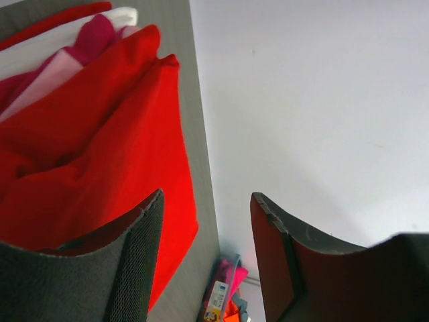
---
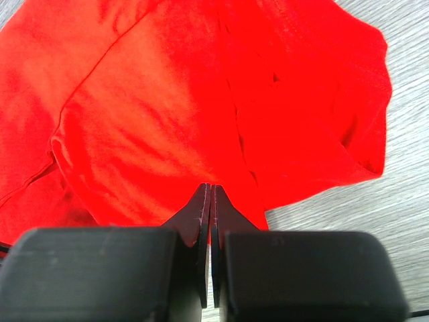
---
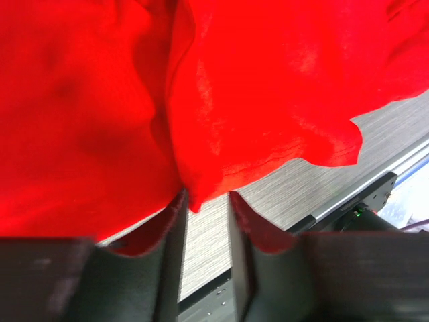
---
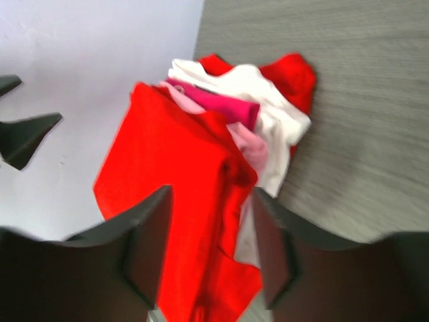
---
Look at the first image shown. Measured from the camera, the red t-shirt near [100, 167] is 14 cm away.
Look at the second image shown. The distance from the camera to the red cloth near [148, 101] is 21 cm.
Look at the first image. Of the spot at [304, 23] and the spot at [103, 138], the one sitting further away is the spot at [304, 23].
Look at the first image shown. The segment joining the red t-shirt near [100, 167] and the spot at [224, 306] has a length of 86 cm.
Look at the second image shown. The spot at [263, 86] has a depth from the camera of 18 cm.
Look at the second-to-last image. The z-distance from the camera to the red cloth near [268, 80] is 14 cm.
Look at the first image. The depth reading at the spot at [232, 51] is 48 cm.
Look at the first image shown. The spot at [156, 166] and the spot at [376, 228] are 69 cm apart.
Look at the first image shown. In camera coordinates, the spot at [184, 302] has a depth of 71 cm.
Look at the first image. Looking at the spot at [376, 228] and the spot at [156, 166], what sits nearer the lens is the spot at [156, 166].
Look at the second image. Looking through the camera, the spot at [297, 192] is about 19 cm away.
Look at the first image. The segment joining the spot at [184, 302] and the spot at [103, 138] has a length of 68 cm.
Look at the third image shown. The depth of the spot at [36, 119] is 10 cm.
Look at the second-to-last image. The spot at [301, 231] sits 29 cm from the camera.
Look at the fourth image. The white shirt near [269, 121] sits 21 cm from the camera.
